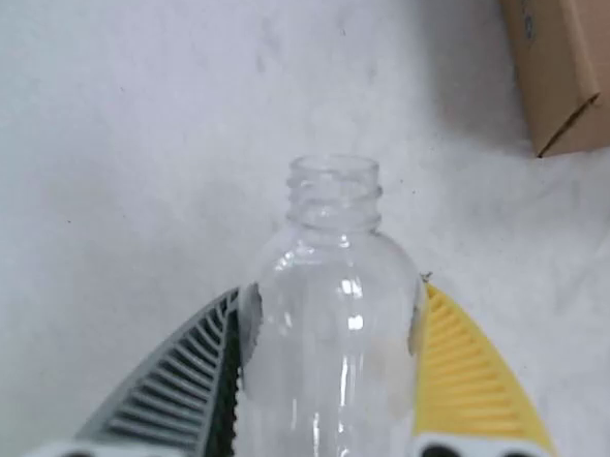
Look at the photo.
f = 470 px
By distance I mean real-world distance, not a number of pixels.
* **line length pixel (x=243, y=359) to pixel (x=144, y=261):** 11 cm
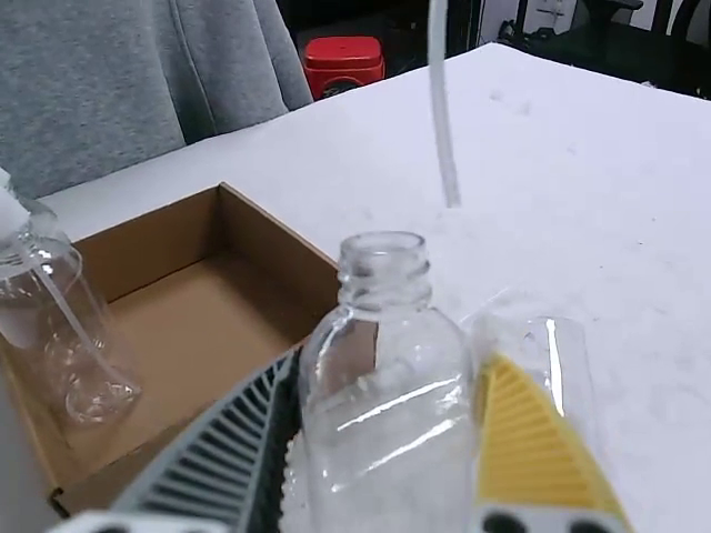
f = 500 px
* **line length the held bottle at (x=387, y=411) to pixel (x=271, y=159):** 46 cm
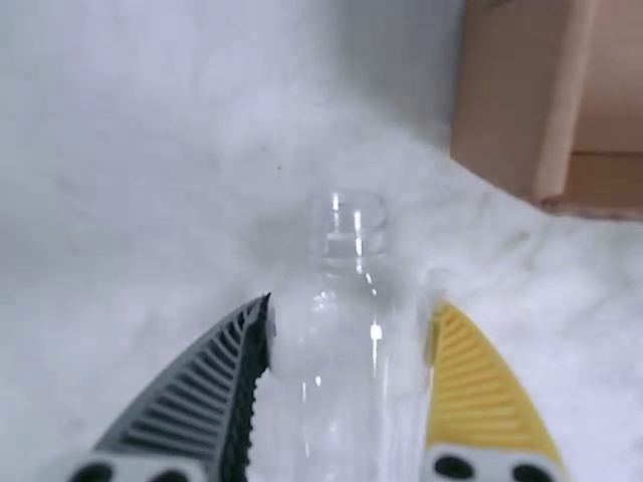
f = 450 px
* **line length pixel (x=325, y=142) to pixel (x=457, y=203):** 4 cm
